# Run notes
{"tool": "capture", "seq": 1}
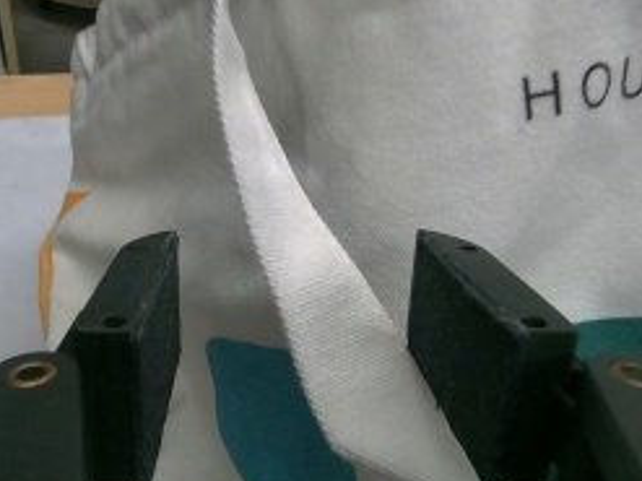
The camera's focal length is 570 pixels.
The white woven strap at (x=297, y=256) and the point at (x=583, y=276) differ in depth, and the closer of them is the white woven strap at (x=297, y=256).
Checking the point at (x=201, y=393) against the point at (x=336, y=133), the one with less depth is the point at (x=336, y=133).
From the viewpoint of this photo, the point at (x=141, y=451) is 3 inches away.
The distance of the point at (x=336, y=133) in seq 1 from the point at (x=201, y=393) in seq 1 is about 4 inches.
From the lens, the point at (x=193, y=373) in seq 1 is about 7 inches away.
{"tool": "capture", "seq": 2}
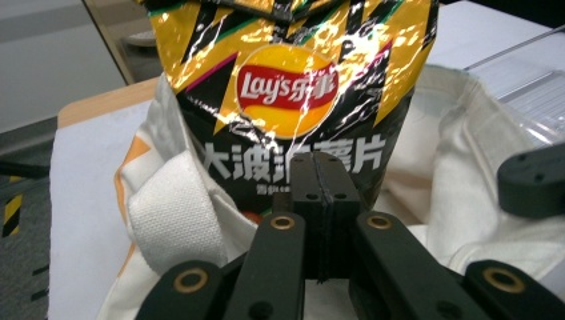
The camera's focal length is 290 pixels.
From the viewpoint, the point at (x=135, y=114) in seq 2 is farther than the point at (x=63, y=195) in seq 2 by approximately 4 inches.
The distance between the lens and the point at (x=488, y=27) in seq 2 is 21 inches.
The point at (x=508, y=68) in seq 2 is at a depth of 17 inches.
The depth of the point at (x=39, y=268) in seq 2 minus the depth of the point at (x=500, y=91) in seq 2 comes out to 20 inches.
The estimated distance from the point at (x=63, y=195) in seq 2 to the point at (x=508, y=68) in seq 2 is 24 inches.
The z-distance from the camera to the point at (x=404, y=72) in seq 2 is 6 inches.
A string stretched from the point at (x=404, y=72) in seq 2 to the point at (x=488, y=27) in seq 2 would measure 20 inches.
